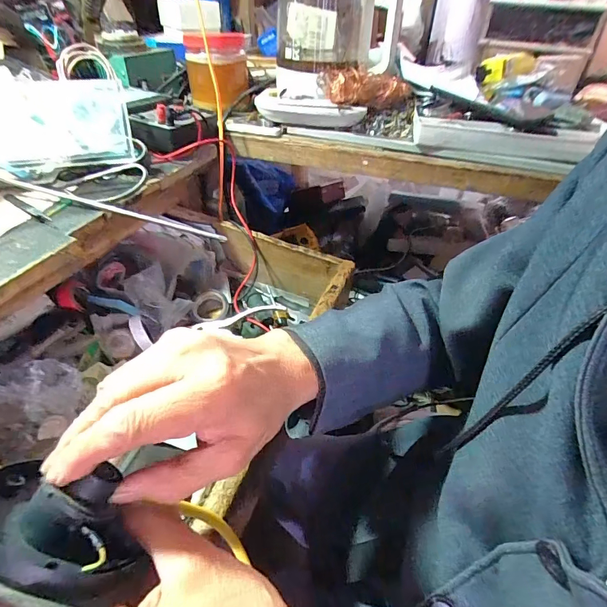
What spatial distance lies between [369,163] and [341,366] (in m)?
0.35

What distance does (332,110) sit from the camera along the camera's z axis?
54.4 cm

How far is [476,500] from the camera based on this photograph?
0.27 meters

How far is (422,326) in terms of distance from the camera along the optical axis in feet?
1.17

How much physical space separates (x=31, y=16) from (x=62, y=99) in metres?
0.24

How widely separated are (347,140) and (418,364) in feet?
1.17

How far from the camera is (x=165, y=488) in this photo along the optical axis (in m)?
0.20

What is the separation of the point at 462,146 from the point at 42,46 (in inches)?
25.07

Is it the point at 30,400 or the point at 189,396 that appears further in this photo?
the point at 30,400

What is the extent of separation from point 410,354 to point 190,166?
388 mm

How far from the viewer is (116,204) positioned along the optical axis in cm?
41.7

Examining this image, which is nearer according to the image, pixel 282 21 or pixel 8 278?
pixel 8 278

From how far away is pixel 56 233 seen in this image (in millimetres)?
374

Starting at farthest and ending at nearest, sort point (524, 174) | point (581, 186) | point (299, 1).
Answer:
1. point (299, 1)
2. point (524, 174)
3. point (581, 186)

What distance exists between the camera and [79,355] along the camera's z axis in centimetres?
43.3

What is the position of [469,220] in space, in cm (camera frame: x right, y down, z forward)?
(37.8, -18.9, 87.1)

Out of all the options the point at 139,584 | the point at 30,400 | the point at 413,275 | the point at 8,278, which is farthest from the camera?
the point at 413,275

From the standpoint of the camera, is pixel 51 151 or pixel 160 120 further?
pixel 160 120

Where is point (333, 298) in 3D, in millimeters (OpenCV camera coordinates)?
(36, -6, 462)

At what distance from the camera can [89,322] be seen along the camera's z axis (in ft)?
1.49

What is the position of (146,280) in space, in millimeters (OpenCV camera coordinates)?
(-202, -29, 492)

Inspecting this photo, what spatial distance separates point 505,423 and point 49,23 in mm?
775

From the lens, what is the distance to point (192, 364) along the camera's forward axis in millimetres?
198
